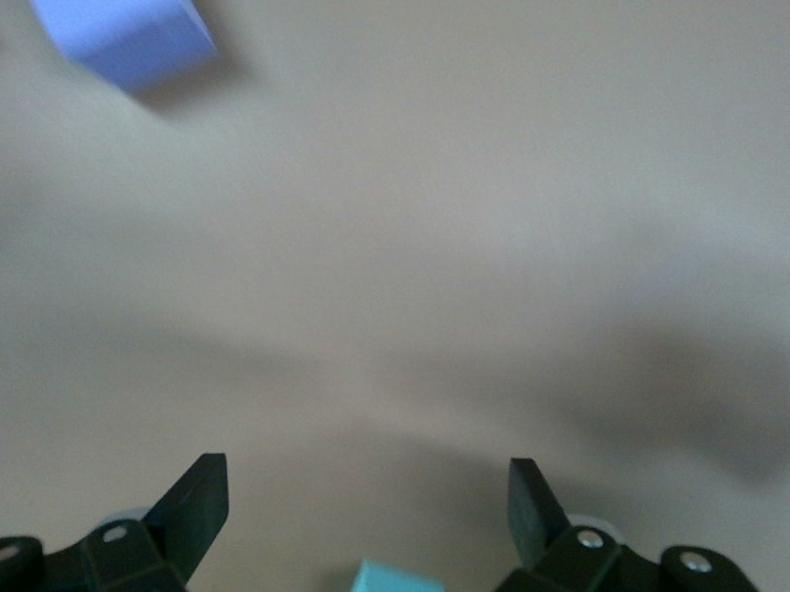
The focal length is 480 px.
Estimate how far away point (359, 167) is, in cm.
28.9
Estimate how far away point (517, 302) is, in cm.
30.7
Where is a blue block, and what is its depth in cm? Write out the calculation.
Position in the image: (136, 43)
Edge pixels: (57, 46), (215, 46)
Apparent size = 215 - 57 = 158 px
True size: about 7.6 cm
Depth = focal length * true size / apparent size = 480 * 7.6 / 158 = 23.1 cm
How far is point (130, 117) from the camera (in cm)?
27.5
